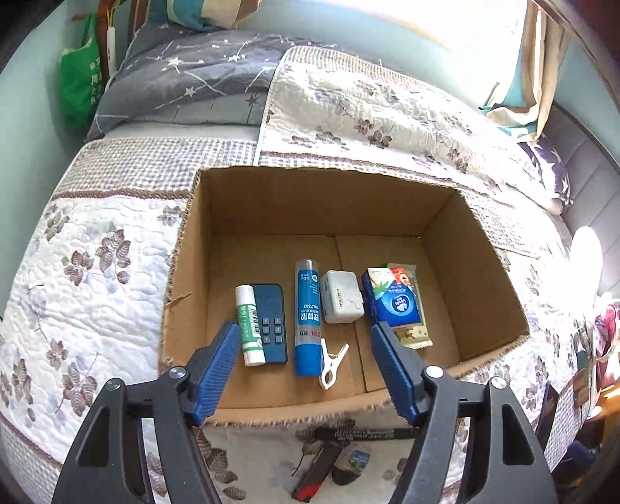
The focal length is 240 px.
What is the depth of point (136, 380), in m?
0.186
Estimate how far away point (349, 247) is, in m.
0.315
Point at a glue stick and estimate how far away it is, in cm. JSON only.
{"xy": [244, 293], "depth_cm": 23.1}
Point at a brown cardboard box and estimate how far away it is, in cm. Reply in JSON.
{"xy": [252, 221], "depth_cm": 27.8}
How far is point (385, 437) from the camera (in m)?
0.193
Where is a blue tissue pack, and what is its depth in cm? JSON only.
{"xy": [390, 300], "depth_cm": 23.8}
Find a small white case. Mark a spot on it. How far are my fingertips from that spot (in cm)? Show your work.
Where the fingertips would meet: at (302, 325), depth ~ 13.1 cm
Small white case: at (341, 296), depth ~ 24.4 cm
Ahead = object depth - fingertip depth = 24.4 - 13.1 = 11.3 cm
Right of the fingertips ~ 4.0 cm
Down from the fingertips ~ 0.0 cm
Total distance = sqrt(ahead**2 + right**2 + down**2) = sqrt(11.3**2 + 4.0**2 + 0.0**2) = 12.0 cm
